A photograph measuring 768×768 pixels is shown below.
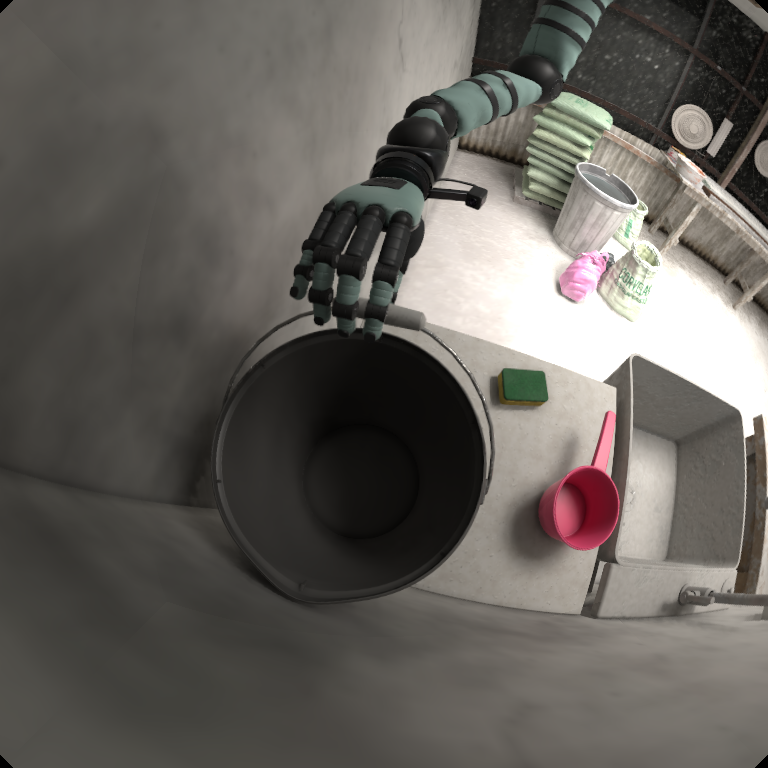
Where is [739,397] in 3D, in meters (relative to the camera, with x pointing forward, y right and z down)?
(1.477, 2.938, 0.112)

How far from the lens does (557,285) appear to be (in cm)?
177.4

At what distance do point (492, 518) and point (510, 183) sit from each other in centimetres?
273.8

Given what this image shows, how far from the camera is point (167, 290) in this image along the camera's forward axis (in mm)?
288

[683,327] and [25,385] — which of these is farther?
[683,327]

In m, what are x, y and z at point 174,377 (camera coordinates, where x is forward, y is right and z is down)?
(0.342, -0.261, -0.008)

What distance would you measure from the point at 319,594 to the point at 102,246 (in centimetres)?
37.2

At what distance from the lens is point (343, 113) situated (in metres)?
0.476

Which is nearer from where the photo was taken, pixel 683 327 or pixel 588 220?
pixel 588 220

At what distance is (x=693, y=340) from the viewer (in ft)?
5.448

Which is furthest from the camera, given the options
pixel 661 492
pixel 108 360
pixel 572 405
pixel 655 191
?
pixel 655 191

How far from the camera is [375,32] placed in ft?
1.302

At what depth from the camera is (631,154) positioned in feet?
5.616

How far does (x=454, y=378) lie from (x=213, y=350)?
1.071 feet

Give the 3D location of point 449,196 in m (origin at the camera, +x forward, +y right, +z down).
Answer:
(0.296, 0.069, -0.198)

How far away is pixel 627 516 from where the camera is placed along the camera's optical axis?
0.743 metres

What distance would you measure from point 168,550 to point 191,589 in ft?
0.234

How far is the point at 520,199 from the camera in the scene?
206.2cm

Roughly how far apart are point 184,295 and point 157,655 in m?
0.352

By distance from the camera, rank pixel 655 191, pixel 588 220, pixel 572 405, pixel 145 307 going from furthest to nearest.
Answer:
pixel 655 191
pixel 588 220
pixel 572 405
pixel 145 307

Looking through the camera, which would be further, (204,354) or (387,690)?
(204,354)

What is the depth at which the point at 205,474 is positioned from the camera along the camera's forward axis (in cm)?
46.1

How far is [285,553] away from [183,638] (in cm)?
20.0
